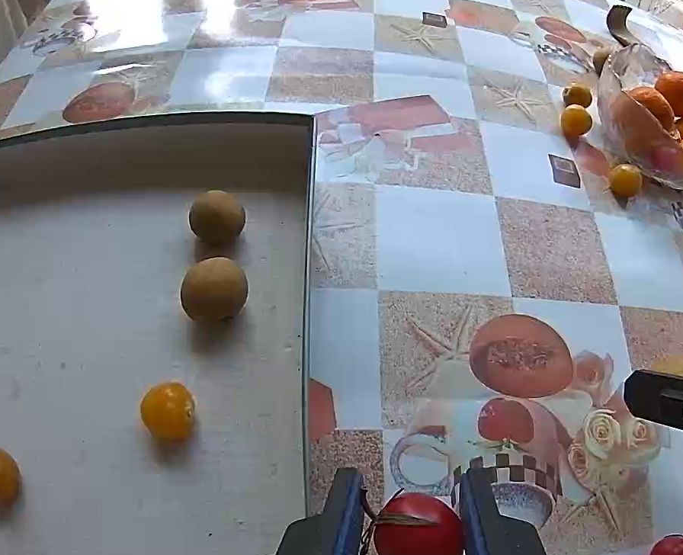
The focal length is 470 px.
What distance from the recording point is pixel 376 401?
0.621 ft

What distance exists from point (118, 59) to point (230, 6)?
99 mm

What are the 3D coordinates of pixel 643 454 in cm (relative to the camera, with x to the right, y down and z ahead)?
(14.6, 8.2, 18.2)

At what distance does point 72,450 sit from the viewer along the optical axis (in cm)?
16.4

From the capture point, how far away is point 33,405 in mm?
172

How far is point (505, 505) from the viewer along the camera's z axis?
0.557ft

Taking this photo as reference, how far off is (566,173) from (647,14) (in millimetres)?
394

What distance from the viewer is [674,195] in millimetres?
275

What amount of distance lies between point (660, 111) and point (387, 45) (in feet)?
0.629

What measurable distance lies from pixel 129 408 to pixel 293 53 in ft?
0.810

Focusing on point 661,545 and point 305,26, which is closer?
point 661,545

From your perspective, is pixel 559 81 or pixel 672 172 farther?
pixel 559 81

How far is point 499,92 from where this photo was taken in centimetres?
30.1

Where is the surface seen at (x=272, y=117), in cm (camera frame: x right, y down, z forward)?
(-3.5, -7.9, 22.0)

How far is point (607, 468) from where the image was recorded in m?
0.178

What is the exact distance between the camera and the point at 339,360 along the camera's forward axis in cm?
19.7

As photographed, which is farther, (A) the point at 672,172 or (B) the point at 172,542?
(A) the point at 672,172

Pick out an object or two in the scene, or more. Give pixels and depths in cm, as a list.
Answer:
- white tray (101, 420): 17.2 cm
- bench (560, 252): 23.6 cm
- red tomato (419, 536): 9.6 cm
